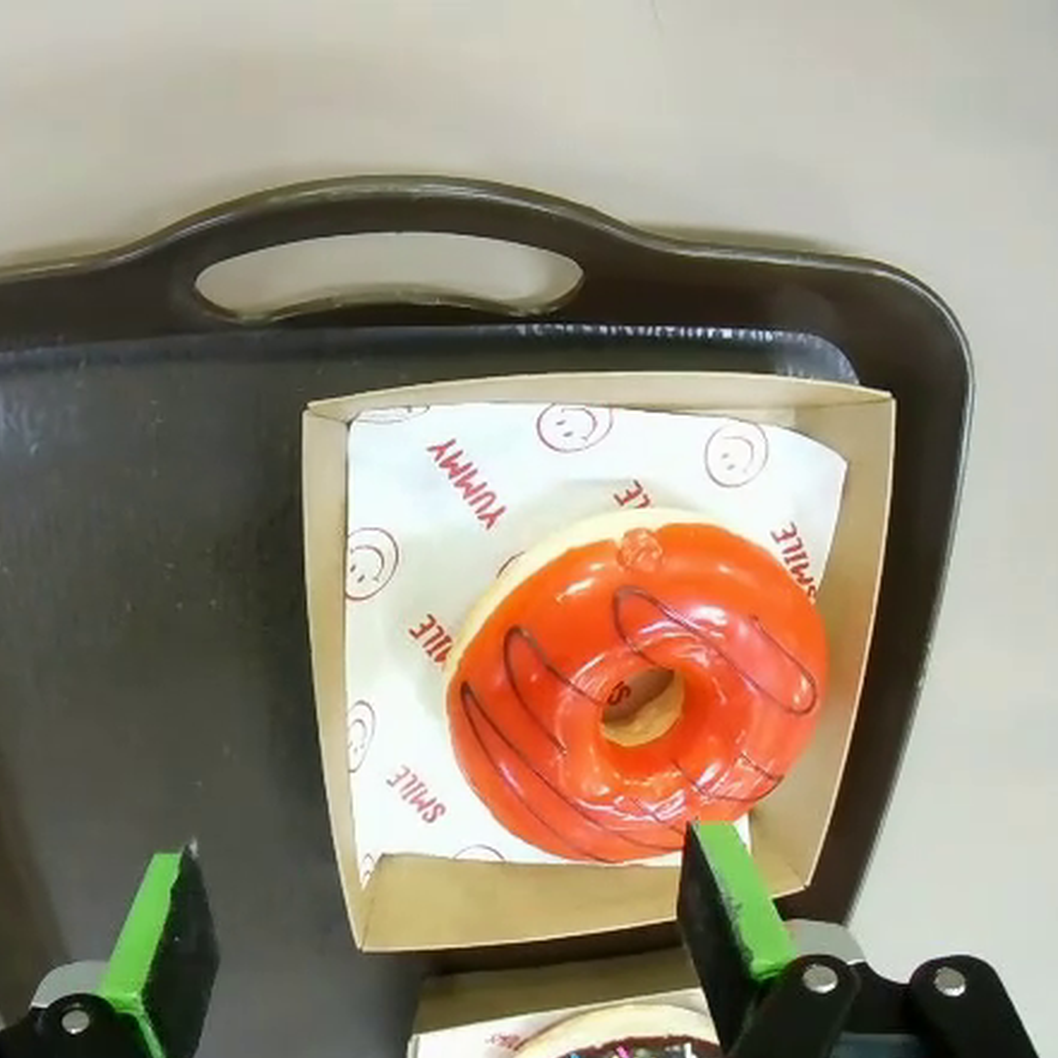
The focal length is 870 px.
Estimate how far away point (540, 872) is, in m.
0.245
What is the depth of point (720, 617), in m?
0.183
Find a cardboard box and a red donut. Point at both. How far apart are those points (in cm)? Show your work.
Cardboard box: pixel (418, 900), depth ≈ 23.7 cm
Red donut: pixel (658, 593), depth ≈ 18.1 cm
Gap in the image plane ≈ 10.2 cm
Depth gap = 23.7 − 18.1 = 5.6 cm
Total distance = √(gap in the image plane² + depth gap²) = √(10.2² + 5.6²) = 11.6 cm
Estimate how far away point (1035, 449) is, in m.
0.218
